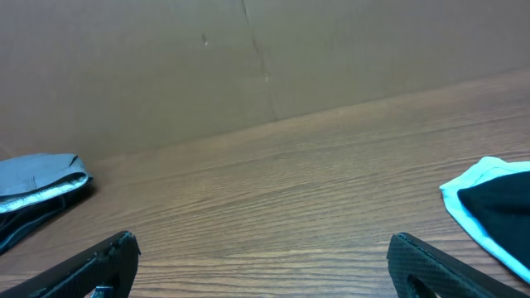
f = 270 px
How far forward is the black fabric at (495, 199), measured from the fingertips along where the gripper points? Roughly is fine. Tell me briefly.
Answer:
154 millimeters ahead.
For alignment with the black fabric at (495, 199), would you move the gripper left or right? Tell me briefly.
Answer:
Right!
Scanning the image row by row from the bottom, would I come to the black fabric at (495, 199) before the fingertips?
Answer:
No.
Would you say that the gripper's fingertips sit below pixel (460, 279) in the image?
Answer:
No.
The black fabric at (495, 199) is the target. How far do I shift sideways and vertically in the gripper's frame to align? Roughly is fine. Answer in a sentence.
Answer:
Move the gripper 236 millimeters right and 89 millimeters down.
